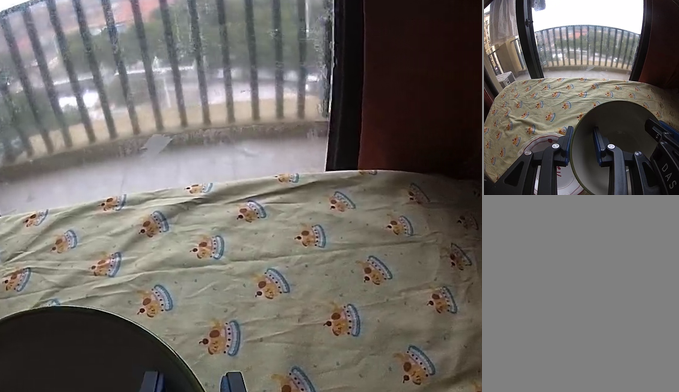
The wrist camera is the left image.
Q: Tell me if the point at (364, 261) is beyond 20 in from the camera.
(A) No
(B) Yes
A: (A)
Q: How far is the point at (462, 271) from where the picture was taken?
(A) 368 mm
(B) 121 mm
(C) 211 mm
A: (A)
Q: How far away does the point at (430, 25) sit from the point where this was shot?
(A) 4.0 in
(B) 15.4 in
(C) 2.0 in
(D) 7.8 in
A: (B)
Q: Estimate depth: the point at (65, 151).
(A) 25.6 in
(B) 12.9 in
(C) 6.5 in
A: (A)
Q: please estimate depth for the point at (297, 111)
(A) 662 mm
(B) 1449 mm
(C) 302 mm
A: (A)
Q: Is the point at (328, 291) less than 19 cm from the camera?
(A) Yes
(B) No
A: (B)
